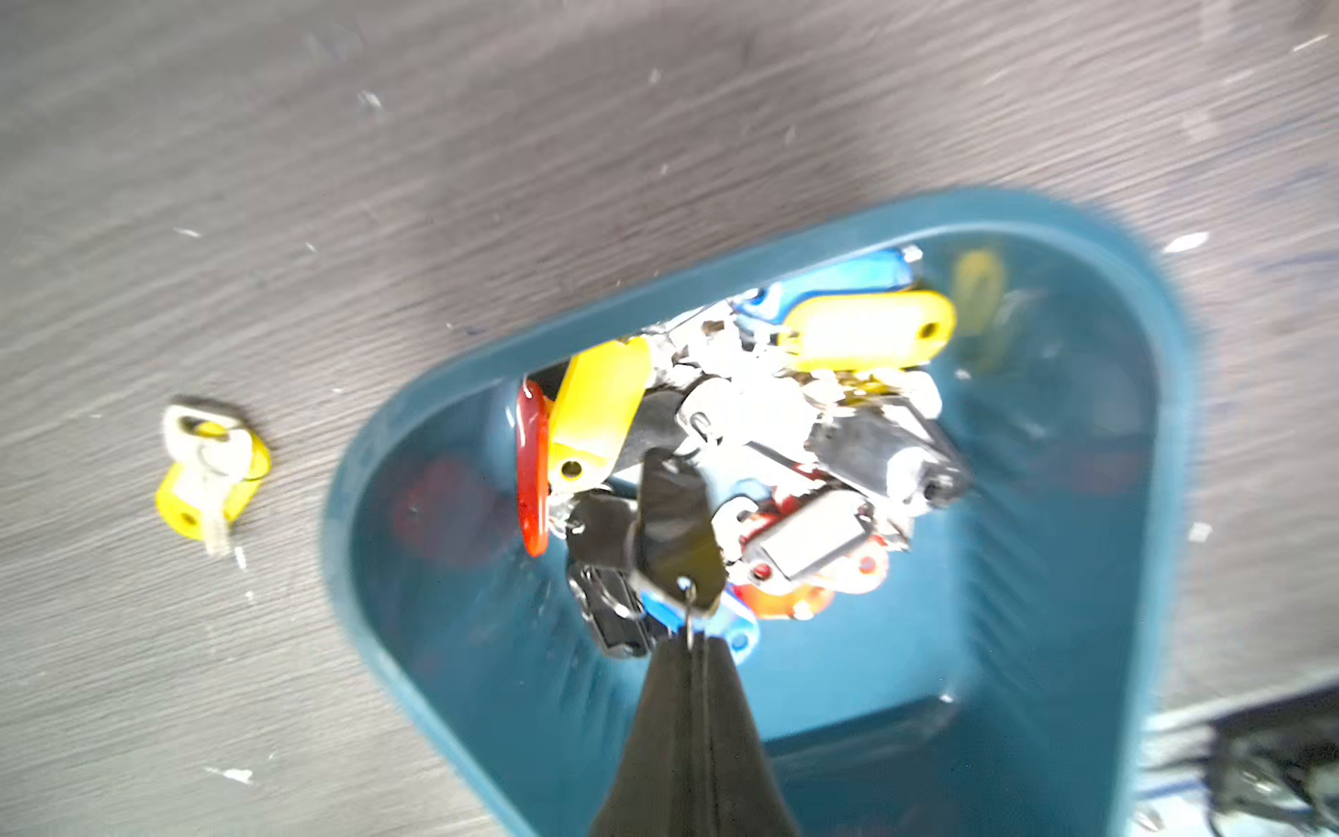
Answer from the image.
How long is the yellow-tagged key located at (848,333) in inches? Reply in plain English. Roughly 1.8 inches at its longest.
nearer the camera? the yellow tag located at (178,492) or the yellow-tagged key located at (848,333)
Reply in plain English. The yellow-tagged key, I think.
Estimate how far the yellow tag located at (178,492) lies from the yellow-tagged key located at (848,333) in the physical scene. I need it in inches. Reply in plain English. About 8.4 inches apart.
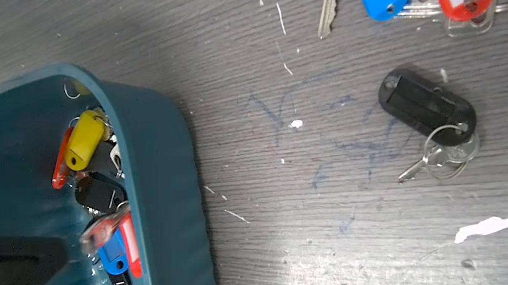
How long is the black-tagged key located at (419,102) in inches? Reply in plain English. Roughly 1.9 inches at its longest.
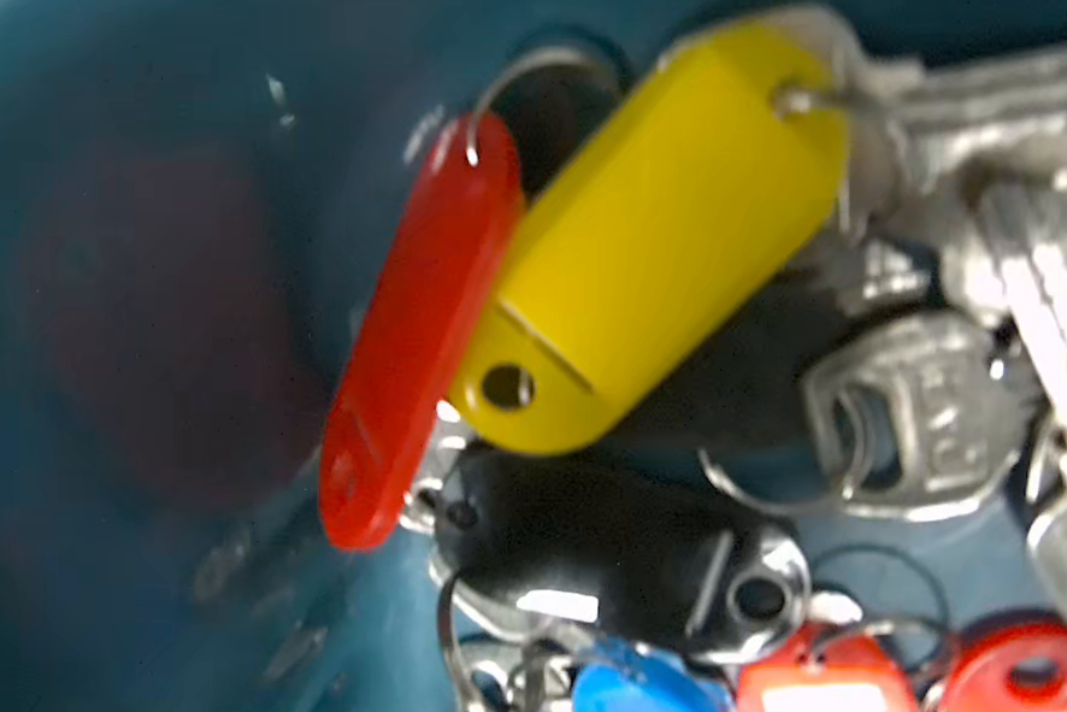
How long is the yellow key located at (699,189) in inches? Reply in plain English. Roughly 1.8 inches at its longest.
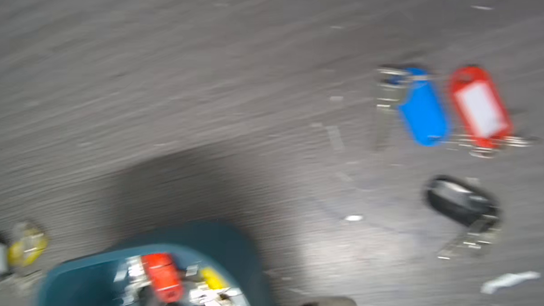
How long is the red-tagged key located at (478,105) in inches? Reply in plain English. Roughly 2.0 inches at its longest.
